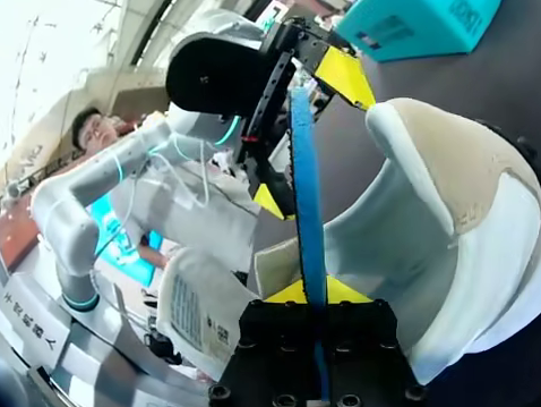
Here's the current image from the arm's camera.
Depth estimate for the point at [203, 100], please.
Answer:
7.1 inches
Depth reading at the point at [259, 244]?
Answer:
27.1 inches
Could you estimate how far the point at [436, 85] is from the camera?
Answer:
8.7 inches
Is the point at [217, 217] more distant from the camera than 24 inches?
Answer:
yes
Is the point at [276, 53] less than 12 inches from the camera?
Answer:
yes
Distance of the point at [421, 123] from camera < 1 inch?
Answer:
no
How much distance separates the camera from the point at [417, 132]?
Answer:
2.4 inches
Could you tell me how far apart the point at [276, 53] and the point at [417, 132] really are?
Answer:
5.5 inches
